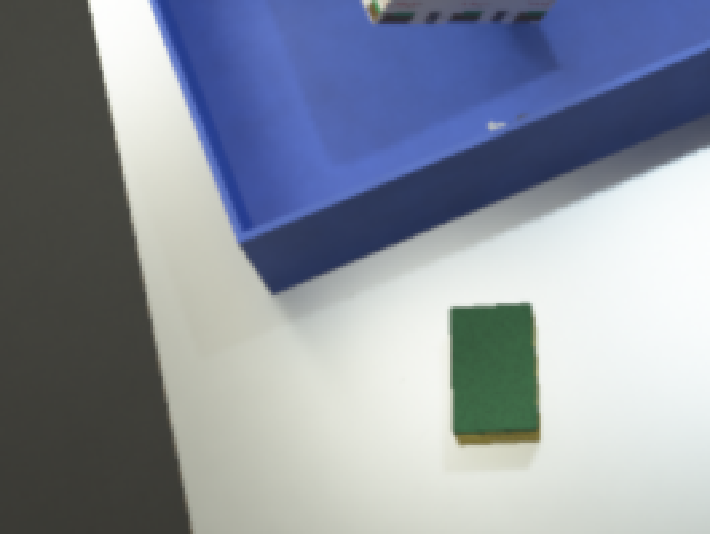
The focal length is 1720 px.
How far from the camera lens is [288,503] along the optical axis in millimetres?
1299

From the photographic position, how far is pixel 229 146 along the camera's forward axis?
4.600 ft

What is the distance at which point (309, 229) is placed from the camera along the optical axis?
1.27m

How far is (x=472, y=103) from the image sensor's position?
1380 millimetres

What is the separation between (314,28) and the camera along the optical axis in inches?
56.14

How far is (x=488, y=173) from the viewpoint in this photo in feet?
4.24

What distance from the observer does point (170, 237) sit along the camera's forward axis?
1.39 meters

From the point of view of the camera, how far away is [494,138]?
4.071 ft

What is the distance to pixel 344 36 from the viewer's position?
141.9 cm
